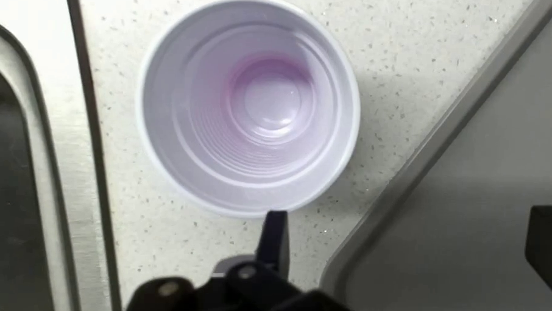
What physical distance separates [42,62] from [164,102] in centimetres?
14.9

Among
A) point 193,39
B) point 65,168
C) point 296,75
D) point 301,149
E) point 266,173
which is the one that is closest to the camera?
point 193,39

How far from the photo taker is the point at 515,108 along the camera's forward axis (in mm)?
288

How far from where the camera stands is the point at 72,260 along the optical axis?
1.088ft

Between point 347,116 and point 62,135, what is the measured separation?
21.3 centimetres

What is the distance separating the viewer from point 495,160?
29.4cm

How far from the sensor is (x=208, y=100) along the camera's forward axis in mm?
261

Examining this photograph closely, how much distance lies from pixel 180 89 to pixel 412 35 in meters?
0.159

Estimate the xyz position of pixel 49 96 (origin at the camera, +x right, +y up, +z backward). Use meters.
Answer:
(-0.148, 0.039, -0.313)

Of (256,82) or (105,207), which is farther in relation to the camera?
(105,207)

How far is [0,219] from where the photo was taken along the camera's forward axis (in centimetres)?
47.1

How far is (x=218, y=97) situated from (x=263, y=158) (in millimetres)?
46

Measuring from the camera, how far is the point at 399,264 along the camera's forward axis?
0.311m

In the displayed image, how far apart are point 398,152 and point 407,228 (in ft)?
0.179

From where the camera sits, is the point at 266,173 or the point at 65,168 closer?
the point at 266,173

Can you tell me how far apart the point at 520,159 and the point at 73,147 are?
306 mm

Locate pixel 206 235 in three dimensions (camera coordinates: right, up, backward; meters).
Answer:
(-0.049, -0.057, -0.322)

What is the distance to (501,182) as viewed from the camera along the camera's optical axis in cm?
29.6

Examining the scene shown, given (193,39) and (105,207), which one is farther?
(105,207)

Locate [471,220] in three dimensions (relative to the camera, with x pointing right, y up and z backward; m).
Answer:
(0.139, -0.046, -0.302)

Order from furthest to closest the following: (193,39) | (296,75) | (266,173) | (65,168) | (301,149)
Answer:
(65,168), (296,75), (301,149), (266,173), (193,39)

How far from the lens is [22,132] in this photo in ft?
1.465

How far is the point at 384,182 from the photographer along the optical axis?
1.003 ft
